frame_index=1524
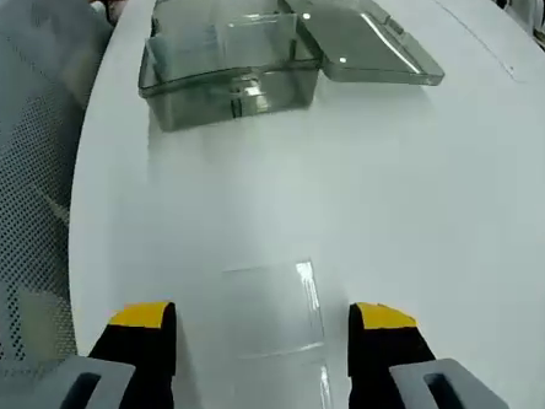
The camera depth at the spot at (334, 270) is 139 mm.
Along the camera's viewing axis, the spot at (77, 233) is 140 mm out.
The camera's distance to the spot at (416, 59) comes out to 179 mm.
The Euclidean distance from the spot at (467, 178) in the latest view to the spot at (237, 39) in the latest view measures 206 mm.
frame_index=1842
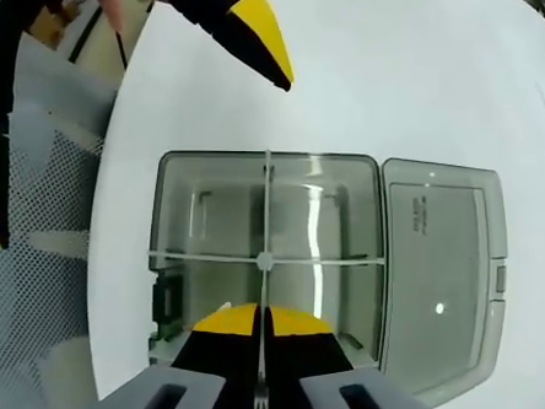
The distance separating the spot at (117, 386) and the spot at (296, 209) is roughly 197 mm.
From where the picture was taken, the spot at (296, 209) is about 168 mm away.
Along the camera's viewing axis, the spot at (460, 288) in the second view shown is 138 mm out.
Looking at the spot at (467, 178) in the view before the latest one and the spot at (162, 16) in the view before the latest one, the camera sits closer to the spot at (467, 178) in the view before the latest one.
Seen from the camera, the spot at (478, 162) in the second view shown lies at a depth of 177 mm.
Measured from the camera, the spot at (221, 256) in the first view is 140 mm away.
